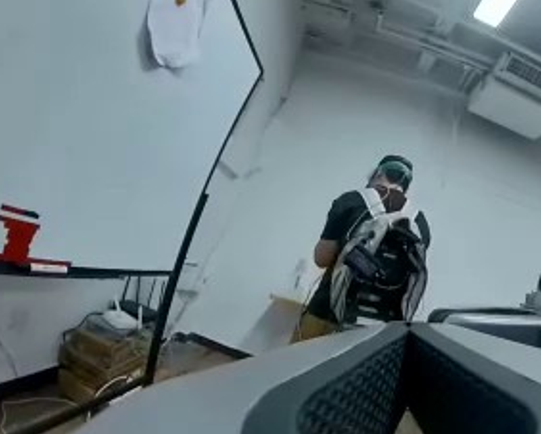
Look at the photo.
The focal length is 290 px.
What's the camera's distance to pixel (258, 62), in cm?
120 cm.
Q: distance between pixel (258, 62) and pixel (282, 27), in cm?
137 cm.
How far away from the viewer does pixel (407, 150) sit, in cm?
255 cm.
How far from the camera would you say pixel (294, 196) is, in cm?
271 cm.
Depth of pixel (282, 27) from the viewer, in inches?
87 in.
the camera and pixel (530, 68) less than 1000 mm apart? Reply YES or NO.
NO.
